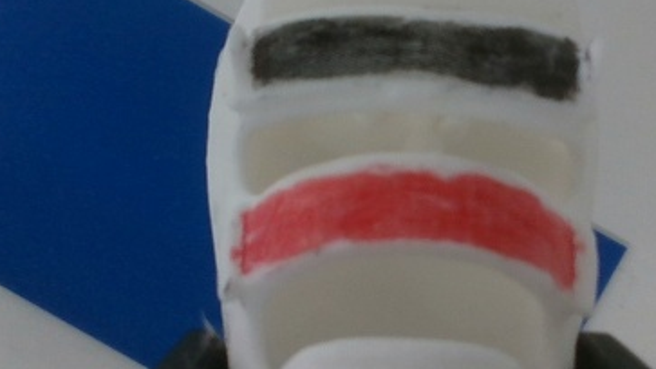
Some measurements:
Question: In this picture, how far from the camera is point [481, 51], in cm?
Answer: 10.2 cm or so.

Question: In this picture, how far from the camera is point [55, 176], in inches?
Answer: The camera is 8.9 in from point [55, 176].

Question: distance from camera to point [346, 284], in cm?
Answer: Around 9.8 cm.

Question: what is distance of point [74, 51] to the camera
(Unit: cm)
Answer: Depth: 23.0 cm.

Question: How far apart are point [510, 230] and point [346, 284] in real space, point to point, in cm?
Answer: It's about 2.1 cm.

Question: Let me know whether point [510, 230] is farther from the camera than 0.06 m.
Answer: Yes.

